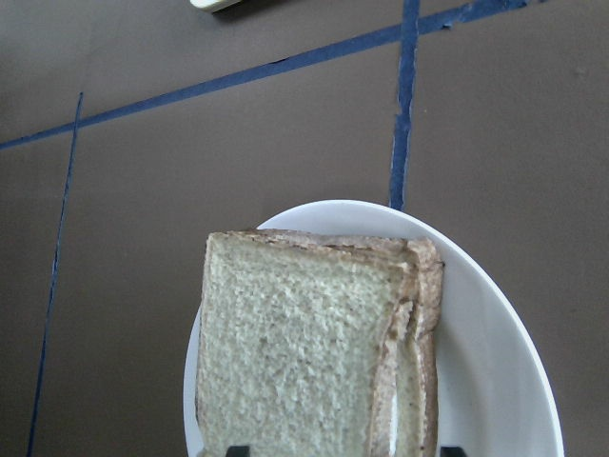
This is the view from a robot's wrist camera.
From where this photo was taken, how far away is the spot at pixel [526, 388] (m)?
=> Roughly 0.157m.
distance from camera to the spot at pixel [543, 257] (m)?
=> Maybe 0.186m.
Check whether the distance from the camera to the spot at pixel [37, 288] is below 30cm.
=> nope
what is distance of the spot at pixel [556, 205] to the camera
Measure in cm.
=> 18.6cm, roughly.
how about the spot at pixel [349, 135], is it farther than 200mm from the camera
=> yep
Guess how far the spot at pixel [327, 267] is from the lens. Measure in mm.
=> Its depth is about 171mm.
